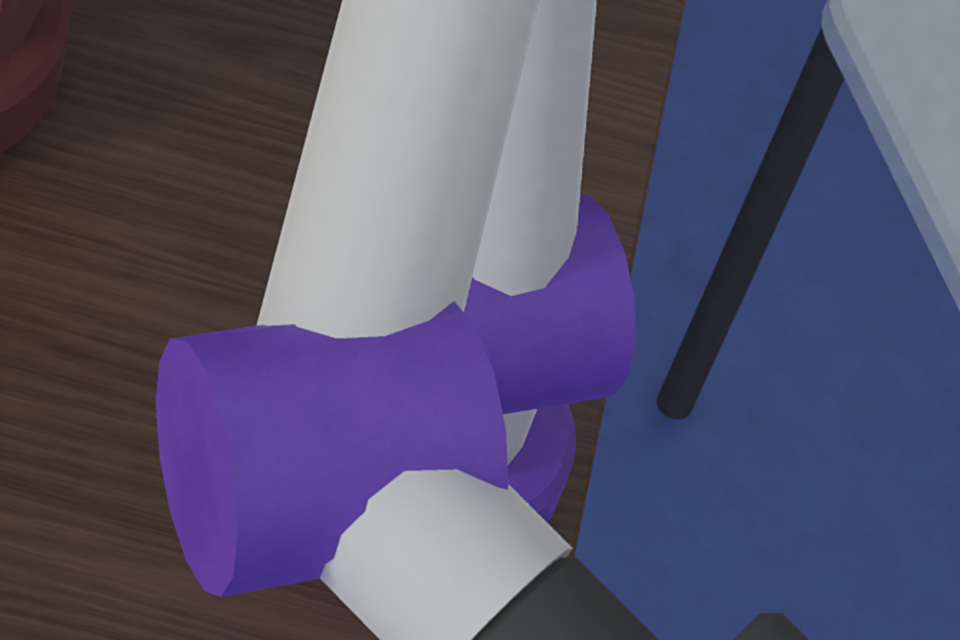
(1) From the camera's point of view, how much farther is the spot at (626, 385) than the spot at (153, 80)?
[a] 0.31 m
[b] 0.17 m
[c] 0.59 m
[d] 1.12 m
Solution: d
(2) From the camera's point of view, how much farther is the spot at (296, 101) than the spot at (510, 617)?
[a] 0.28 m
[b] 0.43 m
Solution: b
(3) Depth of the spot at (551, 520) from the viewer?
[a] 1.21 m
[b] 0.85 m
[c] 2.47 m
[d] 1.73 m
Solution: a
(4) What's the range from the camera to the spot at (563, 256)?
[a] 1.79 m
[b] 0.68 m
[c] 1.10 m
[d] 2.90 m
Solution: c
(5) Compute the depth of the spot at (488, 314) in camera coordinates.
[a] 1.09 m
[b] 2.26 m
[c] 4.66 m
Solution: a
